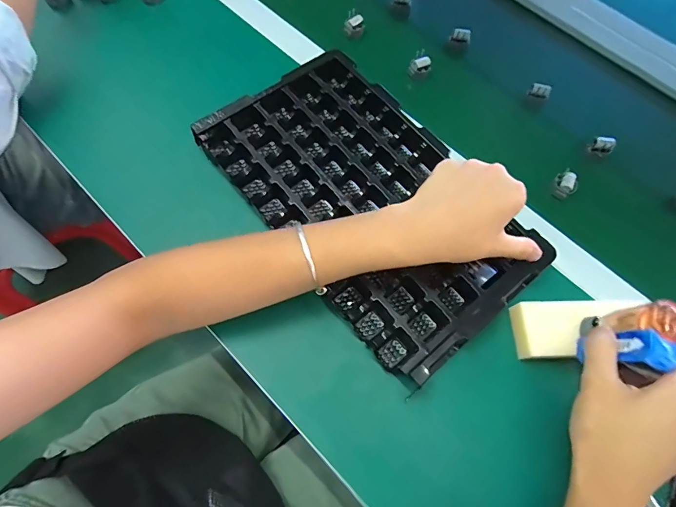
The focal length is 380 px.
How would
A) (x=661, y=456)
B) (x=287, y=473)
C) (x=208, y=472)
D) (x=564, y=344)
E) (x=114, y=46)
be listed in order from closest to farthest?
(x=661, y=456) < (x=564, y=344) < (x=208, y=472) < (x=287, y=473) < (x=114, y=46)

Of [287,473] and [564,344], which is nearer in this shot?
[564,344]

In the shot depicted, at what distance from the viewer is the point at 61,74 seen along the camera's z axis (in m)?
0.48

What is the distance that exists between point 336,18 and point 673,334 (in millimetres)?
560

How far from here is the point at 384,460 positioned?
1.138 ft

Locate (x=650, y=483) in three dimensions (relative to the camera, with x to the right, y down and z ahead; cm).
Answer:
(21.8, 16.1, 26.6)

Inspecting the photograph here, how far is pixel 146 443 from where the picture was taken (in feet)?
1.32

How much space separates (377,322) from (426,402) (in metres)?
0.09

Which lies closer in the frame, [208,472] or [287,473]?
[208,472]

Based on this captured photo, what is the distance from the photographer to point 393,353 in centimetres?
36.0

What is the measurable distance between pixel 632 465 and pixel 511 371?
111 millimetres

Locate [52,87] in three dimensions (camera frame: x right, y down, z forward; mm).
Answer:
(-353, -206, 472)

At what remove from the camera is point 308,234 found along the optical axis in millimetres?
307

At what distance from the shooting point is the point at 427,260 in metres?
0.31

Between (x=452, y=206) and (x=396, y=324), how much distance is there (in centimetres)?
11.5

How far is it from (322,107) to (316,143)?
48 millimetres

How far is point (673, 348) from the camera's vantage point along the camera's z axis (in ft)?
0.88

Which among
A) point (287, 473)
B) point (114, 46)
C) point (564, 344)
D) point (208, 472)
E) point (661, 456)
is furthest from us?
point (114, 46)

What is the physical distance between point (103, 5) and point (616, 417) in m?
0.71

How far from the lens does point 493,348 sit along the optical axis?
373mm

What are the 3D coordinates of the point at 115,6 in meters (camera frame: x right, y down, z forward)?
(-0.297, -0.329, 0.508)

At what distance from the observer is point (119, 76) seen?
520 mm

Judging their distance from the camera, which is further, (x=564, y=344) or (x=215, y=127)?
(x=215, y=127)
